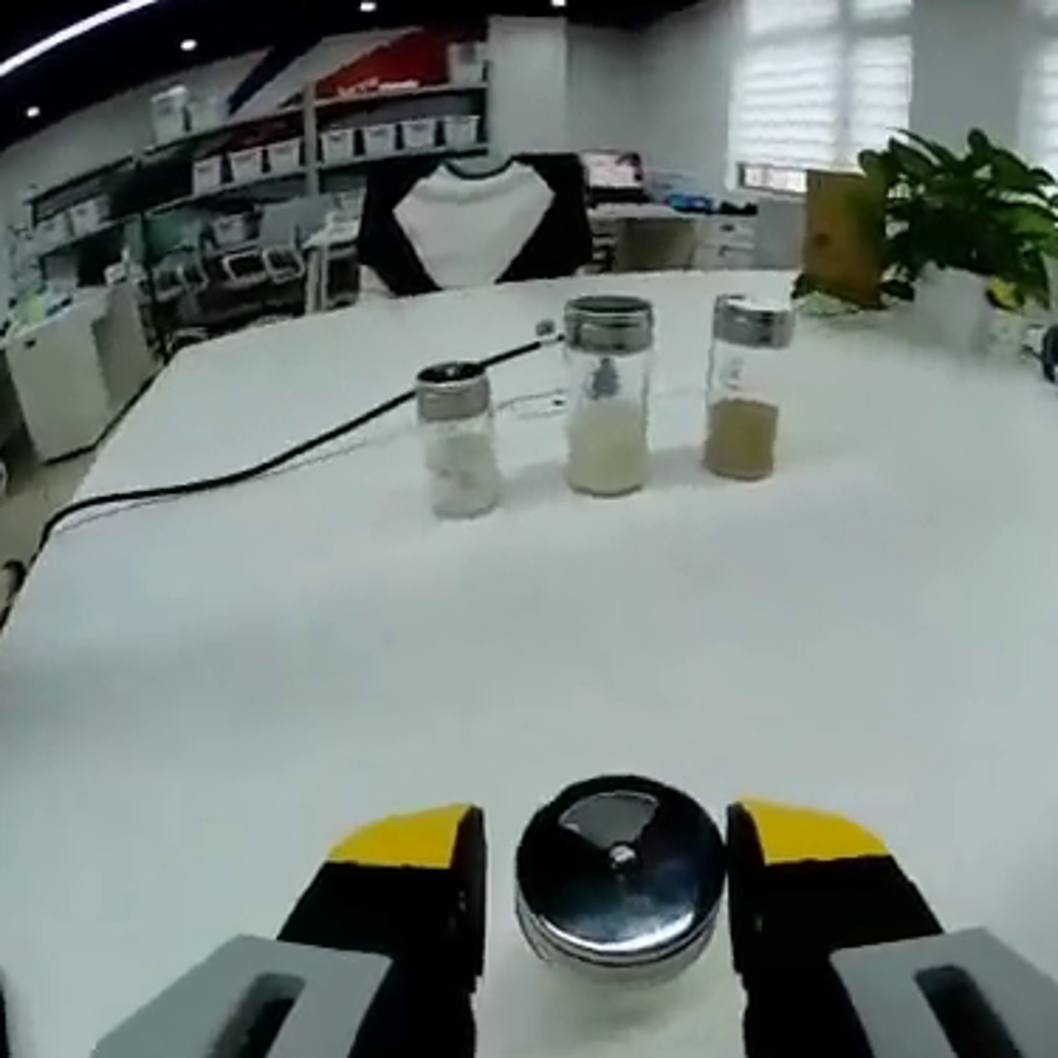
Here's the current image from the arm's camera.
[INFO] the small seasoning bottle at pixel x=452, y=390 grip opening (mm): 42
[INFO] camera range to the small seasoning bottle at pixel x=452, y=390 (mm): 321
